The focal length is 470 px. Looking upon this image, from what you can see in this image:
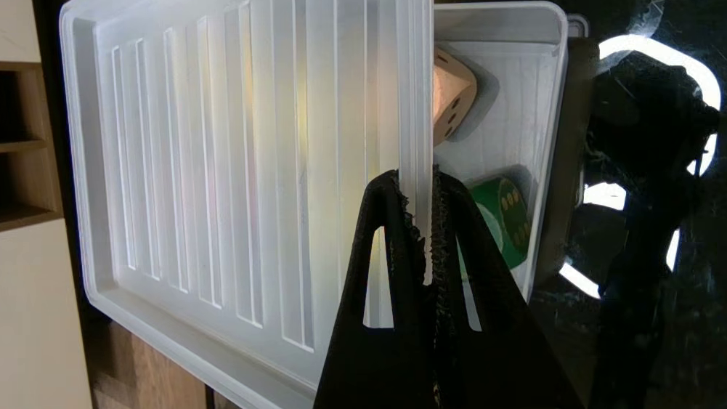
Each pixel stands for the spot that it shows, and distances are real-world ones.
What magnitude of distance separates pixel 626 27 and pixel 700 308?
155 millimetres

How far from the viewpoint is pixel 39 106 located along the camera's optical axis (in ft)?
3.47

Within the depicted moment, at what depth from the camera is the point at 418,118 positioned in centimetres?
12.3

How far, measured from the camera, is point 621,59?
24.3 cm

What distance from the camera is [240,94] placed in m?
0.20

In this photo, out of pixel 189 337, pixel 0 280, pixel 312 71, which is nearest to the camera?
pixel 312 71

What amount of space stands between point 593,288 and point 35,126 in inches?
47.70

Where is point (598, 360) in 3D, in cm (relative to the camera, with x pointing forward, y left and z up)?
(28.2, -14.3, -9.5)

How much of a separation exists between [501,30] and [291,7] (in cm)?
12.2

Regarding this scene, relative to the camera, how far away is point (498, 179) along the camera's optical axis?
0.873 ft

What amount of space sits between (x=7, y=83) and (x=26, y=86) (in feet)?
0.12

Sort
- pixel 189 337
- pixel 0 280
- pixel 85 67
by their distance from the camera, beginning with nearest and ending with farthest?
1. pixel 189 337
2. pixel 85 67
3. pixel 0 280

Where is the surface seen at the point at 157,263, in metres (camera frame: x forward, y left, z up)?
(0.260, 0.114, -0.032)

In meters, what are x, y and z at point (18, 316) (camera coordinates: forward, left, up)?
(1.064, 0.784, -0.254)

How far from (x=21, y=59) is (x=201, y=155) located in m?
1.07

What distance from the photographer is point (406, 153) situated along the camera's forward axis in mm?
125

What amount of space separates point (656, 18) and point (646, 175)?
3.14 inches

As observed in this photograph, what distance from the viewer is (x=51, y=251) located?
111.7 cm

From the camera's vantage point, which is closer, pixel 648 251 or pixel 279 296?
pixel 279 296

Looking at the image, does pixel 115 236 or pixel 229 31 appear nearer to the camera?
pixel 229 31

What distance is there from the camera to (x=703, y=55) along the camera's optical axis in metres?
0.22

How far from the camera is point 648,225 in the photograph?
0.832 feet

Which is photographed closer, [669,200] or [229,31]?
[229,31]
